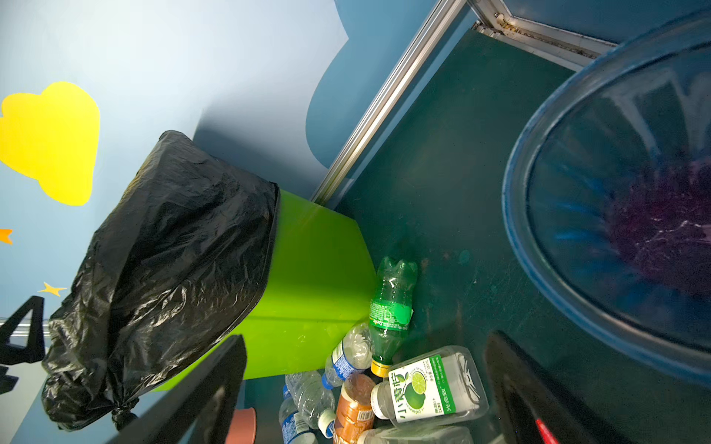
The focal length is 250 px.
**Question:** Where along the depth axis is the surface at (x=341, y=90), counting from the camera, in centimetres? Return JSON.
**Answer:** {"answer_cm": 49.3}

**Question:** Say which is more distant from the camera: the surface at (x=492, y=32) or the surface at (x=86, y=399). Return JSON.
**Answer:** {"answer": "surface at (x=492, y=32)"}

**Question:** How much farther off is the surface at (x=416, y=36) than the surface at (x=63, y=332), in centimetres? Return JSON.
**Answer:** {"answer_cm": 24.7}

